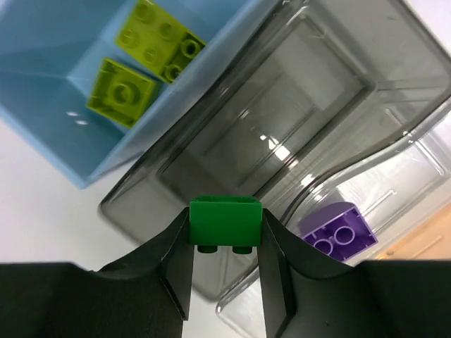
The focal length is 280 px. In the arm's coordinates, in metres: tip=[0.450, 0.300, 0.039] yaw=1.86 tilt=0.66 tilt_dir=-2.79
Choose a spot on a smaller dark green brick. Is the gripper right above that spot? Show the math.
Smaller dark green brick: pixel (225, 222)
Going straight down, the gripper lands at: (225, 212)
Error right in the picture ≈ 0.002 m
Error up in the picture ≈ 0.005 m (measured in the arm's xy plane; from this camera angle, the point appears below the landing spot)
Picture right, in the arm's axes = (cos(yaw), sin(yaw)) = (cos(1.86), sin(1.86)) = (-0.285, 0.958)
Picture up, in the arm's axes = (-sin(yaw), cos(yaw)) = (-0.958, -0.285)
Move = error right × picture right + error up × picture up = 0.002 × (-0.285, 0.958) + 0.005 × (-0.958, -0.285) = (-0.005, 0.000) m
Target = tip + move = (0.450, 0.300) + (-0.005, 0.000) = (0.445, 0.300) m
Distance to move = √((-0.005)² + 0.000²) = 0.005 m
Lined up (within 0.02 m)? 0.005 < 0.02, so yes
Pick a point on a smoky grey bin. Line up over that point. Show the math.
Smoky grey bin: pixel (268, 134)
Going straight down, the gripper lands at: (225, 212)
Error right in the picture ≈ 0.027 m
Error up in the picture ≈ 0.038 m
Picture right, in the arm's axes = (cos(yaw), sin(yaw)) = (cos(1.86), sin(1.86)) = (-0.285, 0.958)
Picture up, in the arm's axes = (-sin(yaw), cos(yaw)) = (-0.958, -0.285)
Move = error right × picture right + error up × picture up = 0.027 × (-0.285, 0.958) + 0.038 × (-0.958, -0.285) = (-0.044, 0.015) m
Target = tip + move = (0.450, 0.300) + (-0.044, 0.015) = (0.406, 0.315) m
Distance to move = √((-0.044)² + 0.015²) = 0.046 m
Already lined up (within 0.02 m)? 0.046 ≥ 0.02, so no
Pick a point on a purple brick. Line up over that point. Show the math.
Purple brick: pixel (337, 228)
Going straight down, the gripper lands at: (225, 212)
Error right in the picture ≈ 0.071 m
Error up in the picture ≈ -0.021 m
Picture right, in the arm's axes = (cos(yaw), sin(yaw)) = (cos(1.86), sin(1.86)) = (-0.285, 0.958)
Picture up, in the arm's axes = (-sin(yaw), cos(yaw)) = (-0.958, -0.285)
Move = error right × picture right + error up × picture up = 0.071 × (-0.285, 0.958) + (-0.021) × (-0.958, -0.285) = (0.000, 0.074) m
Target = tip + move = (0.450, 0.300) + (0.000, 0.074) = (0.450, 0.374) m
Distance to move = √(0.000² + 0.074²) = 0.074 m
Already lined up (within 0.02 m)? 0.074 ≥ 0.02, so no
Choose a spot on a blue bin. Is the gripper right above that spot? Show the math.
Blue bin: pixel (42, 78)
Going straight down, the gripper lands at: (225, 212)
Error right in the picture ≈ -0.107 m
Error up in the picture ≈ 0.072 m
Picture right, in the arm's axes = (cos(yaw), sin(yaw)) = (cos(1.86), sin(1.86)) = (-0.285, 0.958)
Picture up, in the arm's axes = (-sin(yaw), cos(yaw)) = (-0.958, -0.285)
Move = error right × picture right + error up × picture up = -0.107 × (-0.285, 0.958) + 0.072 × (-0.958, -0.285) = (-0.038, -0.123) m
Target = tip + move = (0.450, 0.300) + (-0.038, -0.123) = (0.412, 0.177) m
Distance to move = √((-0.038)² + (-0.123)²) = 0.129 m
Lined up (within 0.02 m)? 0.129 ≥ 0.02, so no
